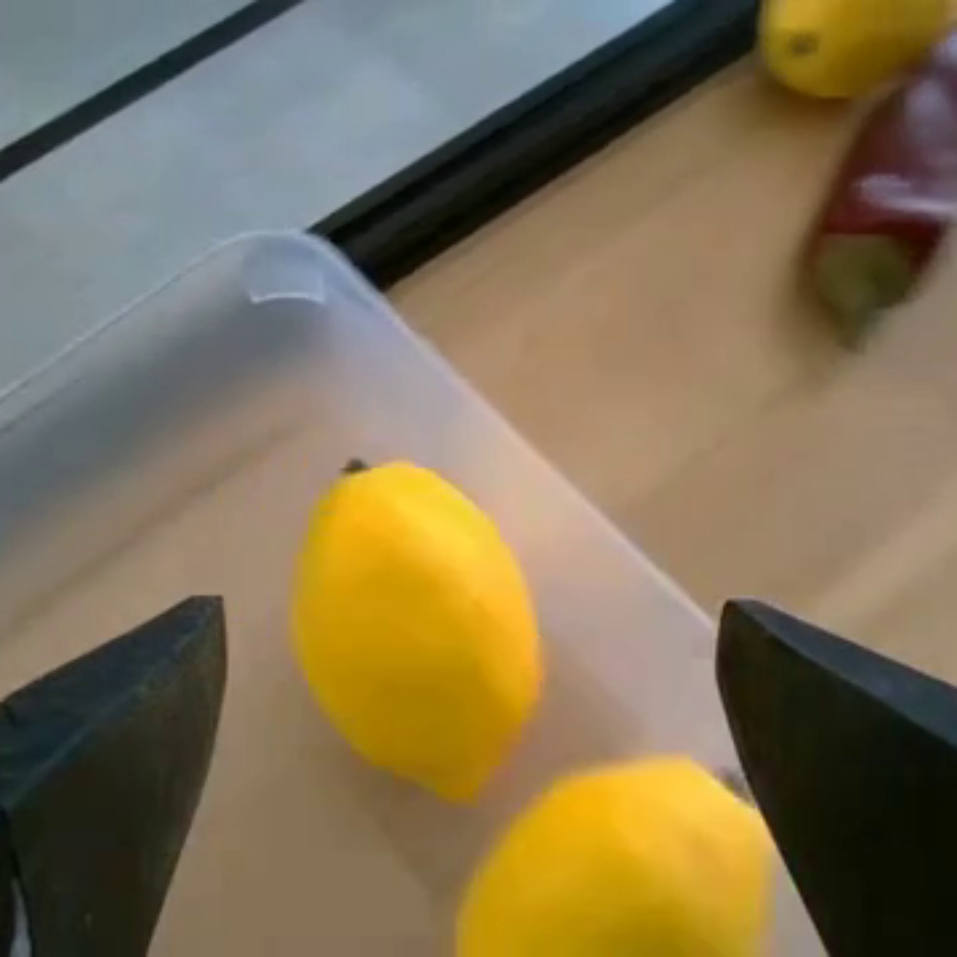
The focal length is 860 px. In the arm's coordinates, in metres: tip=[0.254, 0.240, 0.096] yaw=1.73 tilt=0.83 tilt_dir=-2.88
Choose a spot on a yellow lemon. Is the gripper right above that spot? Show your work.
Yellow lemon: at (838, 43)
Spot straight below the gripper: (493, 743)
Error right in the picture ~ 0.114 m
Error up in the picture ~ 0.204 m
Picture right, in the arm's axes = (cos(yaw), sin(yaw)) = (cos(1.73), sin(1.73)) = (-0.159, 0.987)
Picture up, in the arm's axes = (-sin(yaw), cos(yaw)) = (-0.987, -0.159)
Move = error right * picture right + error up * picture up = 0.114 * (-0.159, 0.987) + 0.204 * (-0.987, -0.159) = (-0.219, 0.080) m
Target = tip + move = (0.254, 0.240) + (-0.219, 0.080) = (0.035, 0.320) m
Length of the move = sqrt((-0.219)**2 + 0.080**2) = 0.233 m
Lined up (within 0.02 m)? 0.233 >= 0.02, so no
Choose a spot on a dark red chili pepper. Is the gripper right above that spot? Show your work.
Dark red chili pepper: at (939, 128)
Spot straight below the gripper: (493, 743)
Error right in the picture ~ 0.129 m
Error up in the picture ~ 0.161 m
Picture right, in the arm's axes = (cos(yaw), sin(yaw)) = (cos(1.73), sin(1.73)) = (-0.159, 0.987)
Picture up, in the arm's axes = (-sin(yaw), cos(yaw)) = (-0.987, -0.159)
Move = error right * picture right + error up * picture up = 0.129 * (-0.159, 0.987) + 0.161 * (-0.987, -0.159) = (-0.179, 0.102) m
Target = tip + move = (0.254, 0.240) + (-0.179, 0.102) = (0.075, 0.342) m
Length of the move = sqrt((-0.179)**2 + 0.102**2) = 0.206 m
Lined up (within 0.02 m)? 0.206 >= 0.02, so no
